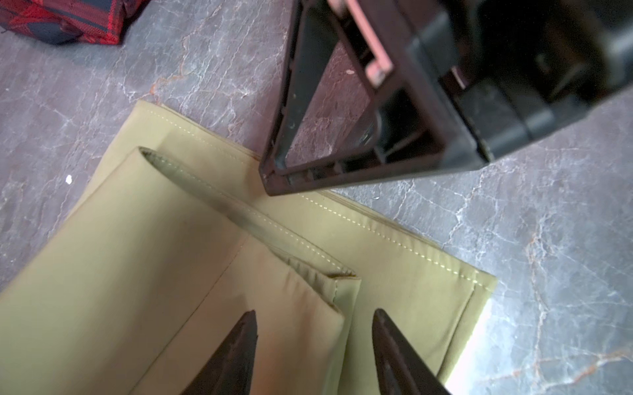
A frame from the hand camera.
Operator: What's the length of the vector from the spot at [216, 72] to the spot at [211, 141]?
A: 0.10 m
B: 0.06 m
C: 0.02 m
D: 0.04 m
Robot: B
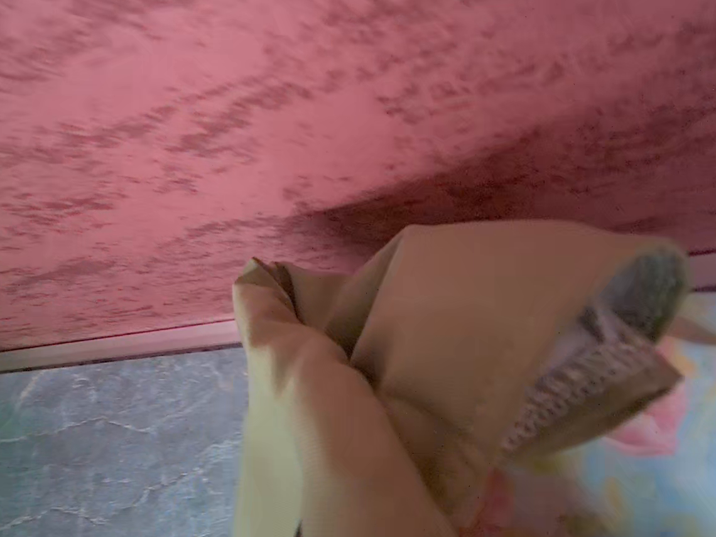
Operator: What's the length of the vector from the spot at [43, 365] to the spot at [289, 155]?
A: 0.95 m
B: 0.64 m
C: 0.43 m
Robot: C
